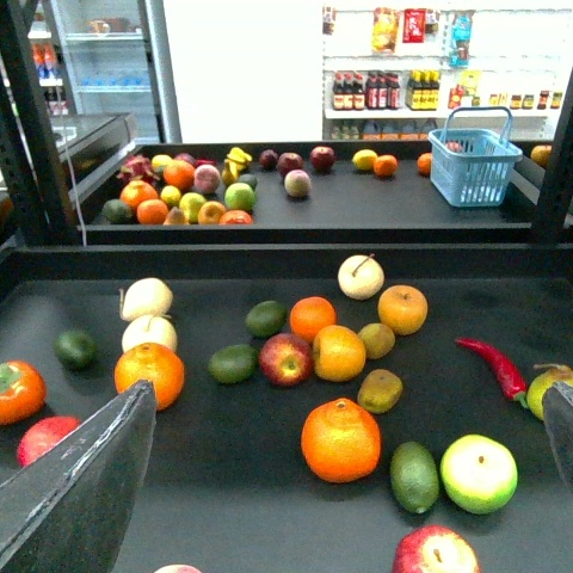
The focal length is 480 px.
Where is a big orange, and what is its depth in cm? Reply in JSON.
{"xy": [339, 441], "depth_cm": 54.3}
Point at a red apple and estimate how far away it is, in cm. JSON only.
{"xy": [284, 357], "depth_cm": 68.7}
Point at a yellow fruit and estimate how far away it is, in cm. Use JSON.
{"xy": [339, 352], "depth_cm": 69.7}
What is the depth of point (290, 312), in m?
0.884
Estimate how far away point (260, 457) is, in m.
0.607
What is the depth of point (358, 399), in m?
0.673
